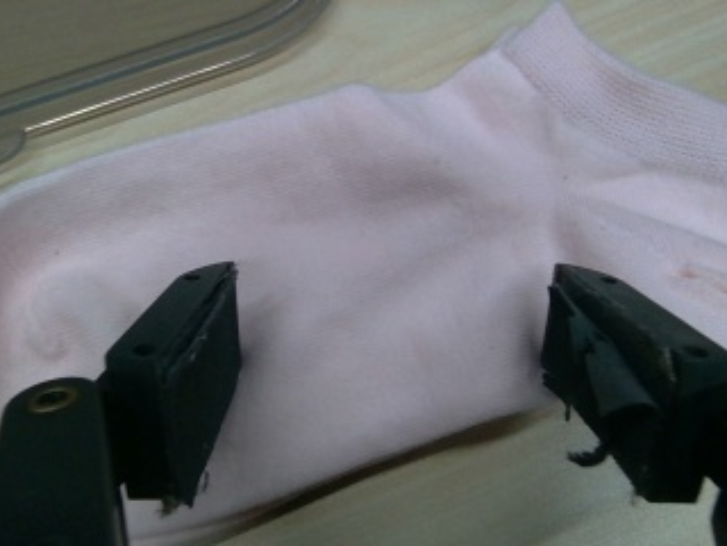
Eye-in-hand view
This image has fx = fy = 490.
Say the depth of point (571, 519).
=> 99 mm.
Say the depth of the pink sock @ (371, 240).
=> 116 mm.
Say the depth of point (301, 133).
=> 117 mm.
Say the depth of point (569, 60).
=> 138 mm.
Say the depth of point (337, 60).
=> 136 mm.
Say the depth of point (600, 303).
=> 79 mm.
